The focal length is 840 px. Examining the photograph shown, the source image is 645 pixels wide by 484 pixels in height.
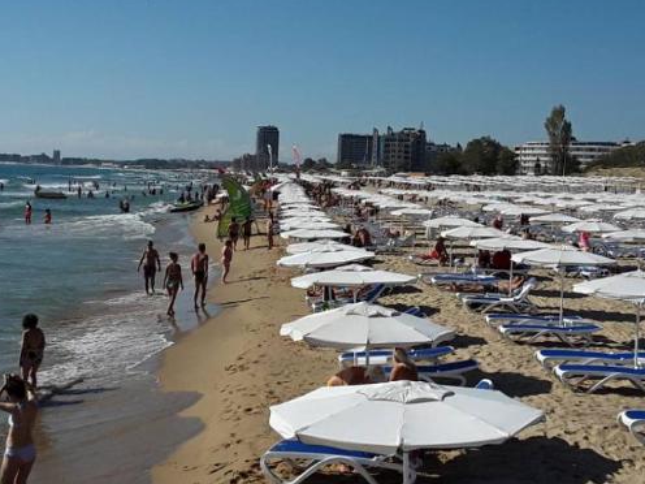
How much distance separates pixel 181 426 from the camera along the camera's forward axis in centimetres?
988

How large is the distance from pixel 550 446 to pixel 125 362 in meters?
7.62

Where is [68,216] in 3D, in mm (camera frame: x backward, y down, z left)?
(-51379, -1559, 15556)

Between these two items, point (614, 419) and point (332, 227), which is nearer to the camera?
point (614, 419)

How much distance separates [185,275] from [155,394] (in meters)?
12.1

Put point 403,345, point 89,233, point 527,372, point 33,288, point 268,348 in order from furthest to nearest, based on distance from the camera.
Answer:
1. point 89,233
2. point 33,288
3. point 268,348
4. point 527,372
5. point 403,345

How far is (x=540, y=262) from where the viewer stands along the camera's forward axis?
12644mm

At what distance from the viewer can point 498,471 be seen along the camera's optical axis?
739cm

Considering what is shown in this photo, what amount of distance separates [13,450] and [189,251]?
79.5 ft

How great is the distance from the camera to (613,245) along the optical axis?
2445 cm

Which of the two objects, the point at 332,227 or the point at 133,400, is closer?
the point at 133,400

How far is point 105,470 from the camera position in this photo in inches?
337

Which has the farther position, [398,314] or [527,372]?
[527,372]

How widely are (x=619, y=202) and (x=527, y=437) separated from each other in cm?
2857

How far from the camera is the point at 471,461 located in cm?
768

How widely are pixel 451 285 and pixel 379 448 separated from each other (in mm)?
12716

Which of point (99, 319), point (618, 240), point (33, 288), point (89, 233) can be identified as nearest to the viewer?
point (99, 319)

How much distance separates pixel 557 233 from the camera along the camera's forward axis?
2928cm

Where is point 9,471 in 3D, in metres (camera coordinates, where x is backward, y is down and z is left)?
(-7.00, 1.89, 2.58)

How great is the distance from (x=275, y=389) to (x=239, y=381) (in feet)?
2.75

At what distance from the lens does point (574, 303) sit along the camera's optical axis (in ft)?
53.0

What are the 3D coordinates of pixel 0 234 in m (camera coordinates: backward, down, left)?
(-36.87, -0.32, 14.13)

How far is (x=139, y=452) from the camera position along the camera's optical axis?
29.8 feet
